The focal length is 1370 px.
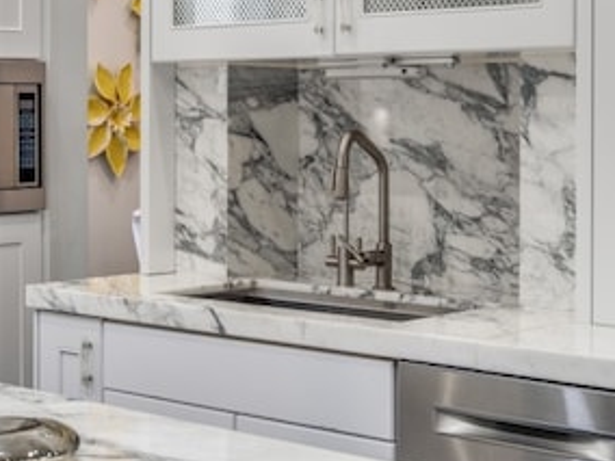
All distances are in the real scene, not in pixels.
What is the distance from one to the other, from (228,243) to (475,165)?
683 millimetres

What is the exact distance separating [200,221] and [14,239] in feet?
3.01

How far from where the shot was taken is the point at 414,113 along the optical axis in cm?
330

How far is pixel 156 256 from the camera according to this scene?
357cm

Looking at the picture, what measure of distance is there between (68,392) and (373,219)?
85 cm

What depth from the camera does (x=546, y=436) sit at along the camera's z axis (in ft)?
8.01

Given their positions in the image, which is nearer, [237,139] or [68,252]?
[237,139]

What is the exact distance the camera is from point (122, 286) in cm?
327

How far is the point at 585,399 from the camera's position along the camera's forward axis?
2360 mm

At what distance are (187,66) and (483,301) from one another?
999 mm

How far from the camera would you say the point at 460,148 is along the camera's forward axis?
3223mm

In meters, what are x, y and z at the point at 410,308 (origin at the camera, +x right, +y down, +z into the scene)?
(0.23, 0.17, 3.12)

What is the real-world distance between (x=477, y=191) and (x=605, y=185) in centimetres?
57

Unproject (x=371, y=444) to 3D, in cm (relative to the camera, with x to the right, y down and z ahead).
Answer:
(12, 41, 267)

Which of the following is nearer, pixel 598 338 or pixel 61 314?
pixel 598 338

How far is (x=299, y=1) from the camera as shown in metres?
3.15

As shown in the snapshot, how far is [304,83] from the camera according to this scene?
11.6ft

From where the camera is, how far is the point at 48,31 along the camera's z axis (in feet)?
14.1

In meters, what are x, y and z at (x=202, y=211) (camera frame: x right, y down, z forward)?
(-0.27, -0.05, 3.55)

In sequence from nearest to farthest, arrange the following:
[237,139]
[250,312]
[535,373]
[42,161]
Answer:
[535,373] → [250,312] → [237,139] → [42,161]

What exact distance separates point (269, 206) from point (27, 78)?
1104 mm

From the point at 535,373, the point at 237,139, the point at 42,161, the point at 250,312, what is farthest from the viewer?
the point at 42,161
